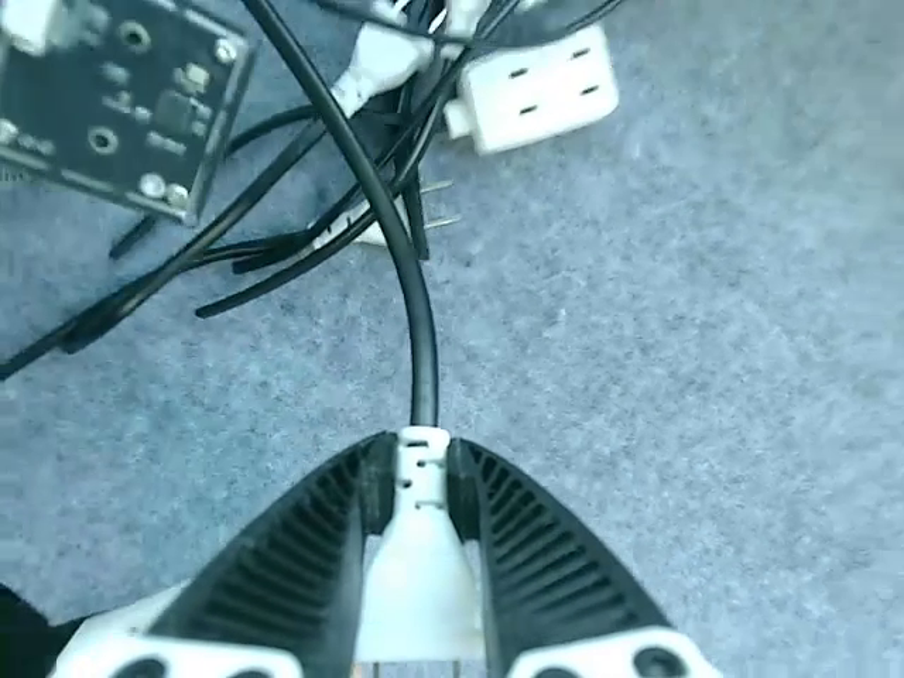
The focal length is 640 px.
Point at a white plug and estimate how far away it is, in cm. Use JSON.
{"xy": [523, 98], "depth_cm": 20.7}
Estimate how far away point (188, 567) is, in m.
0.242
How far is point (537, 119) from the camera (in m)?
0.209
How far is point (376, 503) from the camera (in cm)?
11.4
